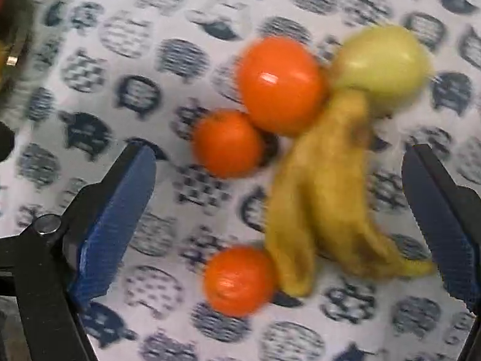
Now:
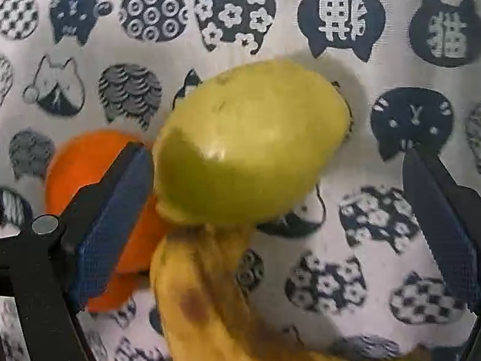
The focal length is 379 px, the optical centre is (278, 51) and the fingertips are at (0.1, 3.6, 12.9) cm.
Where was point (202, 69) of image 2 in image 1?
[340, 36]
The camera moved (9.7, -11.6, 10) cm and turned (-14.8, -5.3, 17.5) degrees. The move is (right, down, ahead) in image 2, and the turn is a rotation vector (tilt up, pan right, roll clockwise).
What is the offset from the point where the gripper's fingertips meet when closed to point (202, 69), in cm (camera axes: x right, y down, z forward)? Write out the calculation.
Match in image 1: (340, 36)
Lens distortion: small
Without the rotation = (340, 36) rotated by (14.8, 5.3, -17.5) degrees = (357, -91)
Shift in y = -91 - 69 = -160 px
Pixels from centre = -91 - 51 = -142 px
Depth = (focal length * move down - pixels from centre * move ahead) / shift = (379 * (-11.6) - (-142) * 10) / (-160) = (-4396.4 - (-1420)) / (-160) = -2976.4 / (-160) = 18.6 cm
Right of the camera = (x - centre x) * depth / focal length = (202 - 278) * 18.6 / 379 = -3.7 cm
Down from the camera = (y - centre y) * depth / focal length = (69 - 51) * 18.6 / 379 = 0.9 cm
From the fingertips = (right, down, depth) - fingertips = (-3.7, 0.9, 18.6) - (0.1, 3.6, 12.9) = (-3.8, -2.7, 5.7) cm
Is that point where the fingertips would close? no
